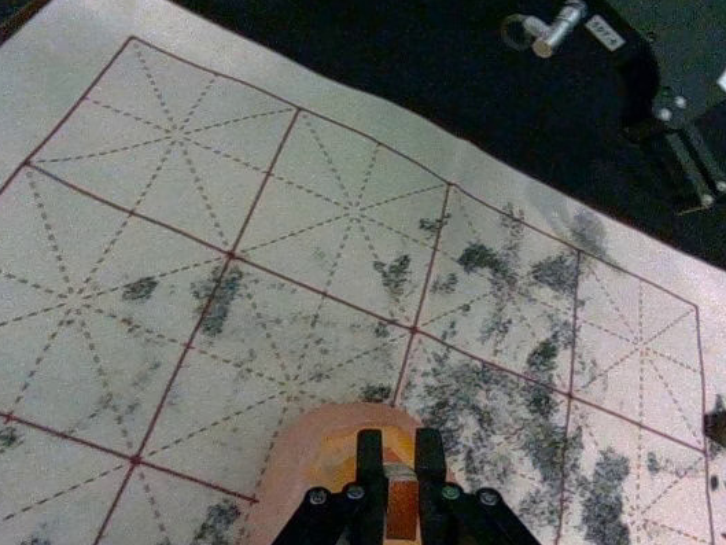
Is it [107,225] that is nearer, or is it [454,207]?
[107,225]

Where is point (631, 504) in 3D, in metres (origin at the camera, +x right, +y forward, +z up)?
(0.143, 0.282, -0.123)

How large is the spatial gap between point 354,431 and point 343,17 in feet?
0.876

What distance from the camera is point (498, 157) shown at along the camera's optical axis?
35.3 cm

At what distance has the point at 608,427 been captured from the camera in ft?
0.975

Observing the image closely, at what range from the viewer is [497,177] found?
0.345 meters

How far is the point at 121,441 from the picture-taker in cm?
21.5

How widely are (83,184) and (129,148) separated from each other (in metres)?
0.030

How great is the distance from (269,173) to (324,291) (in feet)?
0.233

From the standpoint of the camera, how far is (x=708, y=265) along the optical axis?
383 mm

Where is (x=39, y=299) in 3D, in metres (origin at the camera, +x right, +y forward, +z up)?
(-0.134, 0.225, -0.011)

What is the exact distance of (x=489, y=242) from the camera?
322 mm

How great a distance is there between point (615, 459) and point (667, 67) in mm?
200

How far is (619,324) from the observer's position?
331 mm

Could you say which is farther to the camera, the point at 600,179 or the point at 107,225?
the point at 600,179

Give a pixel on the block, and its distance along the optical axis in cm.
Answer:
(402, 508), 15.1 cm

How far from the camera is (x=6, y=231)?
23.1cm

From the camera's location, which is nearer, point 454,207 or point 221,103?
point 221,103
